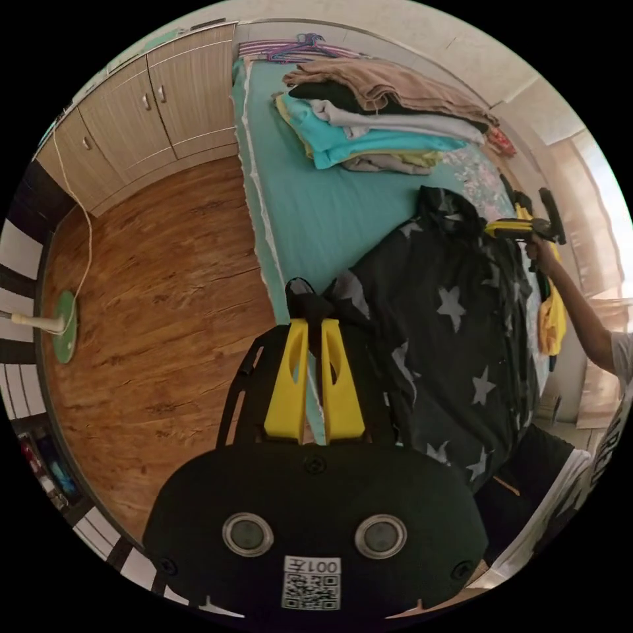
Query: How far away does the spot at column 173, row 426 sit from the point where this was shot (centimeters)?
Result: Roughly 59.1 cm.
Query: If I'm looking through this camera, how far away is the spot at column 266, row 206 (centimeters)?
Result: Estimated at 21.5 cm.
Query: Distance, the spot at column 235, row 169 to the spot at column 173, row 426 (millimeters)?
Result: Estimated: 1396 mm.
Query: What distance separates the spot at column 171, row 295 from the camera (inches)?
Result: About 26.6 in from the camera.
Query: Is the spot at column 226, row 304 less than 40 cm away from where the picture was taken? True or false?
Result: False.
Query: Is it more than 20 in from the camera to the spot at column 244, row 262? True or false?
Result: True.
